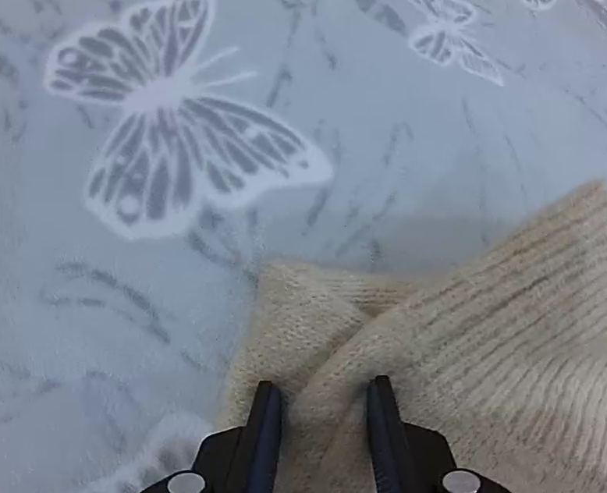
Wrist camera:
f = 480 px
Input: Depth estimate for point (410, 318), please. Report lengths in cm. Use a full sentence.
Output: Point (410, 318) sits 12.9 cm from the camera.
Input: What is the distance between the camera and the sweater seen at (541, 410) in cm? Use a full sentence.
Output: The distance between the lens and the sweater seen at (541, 410) is 13.0 cm.
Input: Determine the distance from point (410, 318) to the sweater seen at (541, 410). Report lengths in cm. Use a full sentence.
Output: The direct distance between point (410, 318) and the sweater seen at (541, 410) works out to 5.4 cm.
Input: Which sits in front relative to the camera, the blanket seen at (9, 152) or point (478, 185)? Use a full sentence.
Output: In the comparison between the blanket seen at (9, 152) and point (478, 185), the closer to the camera is the blanket seen at (9, 152).
